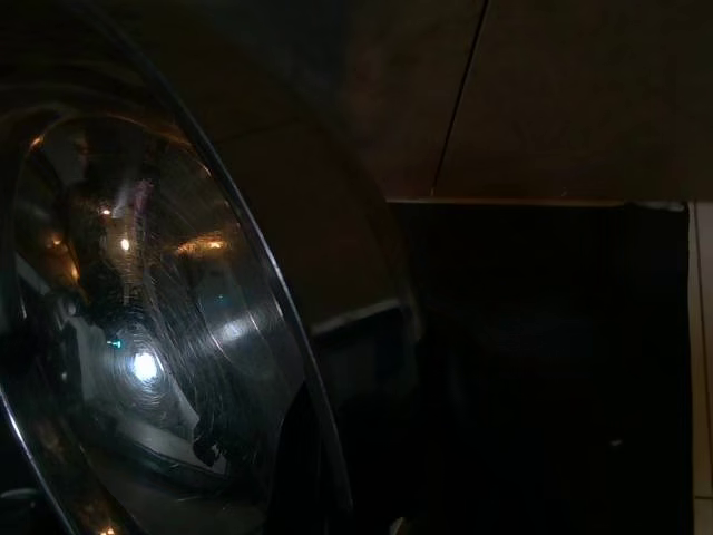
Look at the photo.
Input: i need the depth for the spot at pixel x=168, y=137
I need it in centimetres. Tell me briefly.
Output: I'd estimate 12.1cm.
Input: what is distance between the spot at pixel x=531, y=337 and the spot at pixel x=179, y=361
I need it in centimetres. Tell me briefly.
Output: My estimate is 49.5cm.
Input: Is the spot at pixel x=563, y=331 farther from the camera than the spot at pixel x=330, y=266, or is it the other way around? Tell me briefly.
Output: The spot at pixel x=563, y=331 is deeper.
